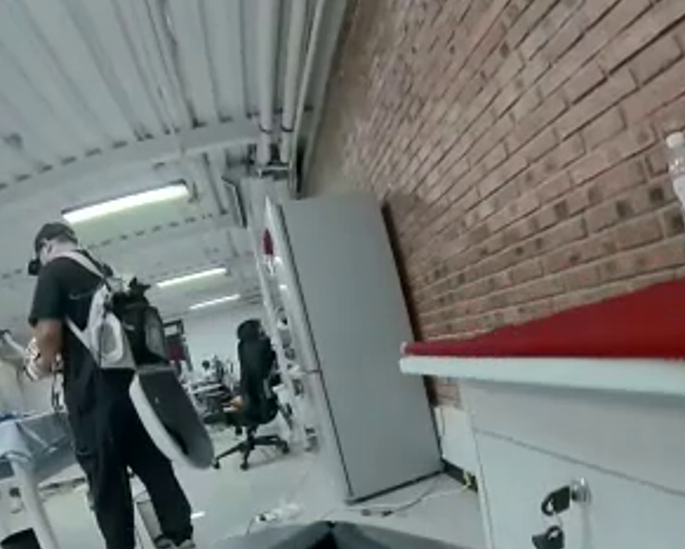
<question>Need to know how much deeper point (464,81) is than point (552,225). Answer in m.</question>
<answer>0.22 meters.</answer>
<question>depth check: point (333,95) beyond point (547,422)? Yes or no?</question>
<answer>Yes.</answer>
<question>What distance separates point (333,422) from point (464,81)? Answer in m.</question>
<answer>1.44 meters.</answer>
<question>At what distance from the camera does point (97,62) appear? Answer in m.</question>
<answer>2.01 meters.</answer>
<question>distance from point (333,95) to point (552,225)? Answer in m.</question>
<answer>1.93 meters.</answer>
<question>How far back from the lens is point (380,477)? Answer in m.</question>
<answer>1.50 meters.</answer>
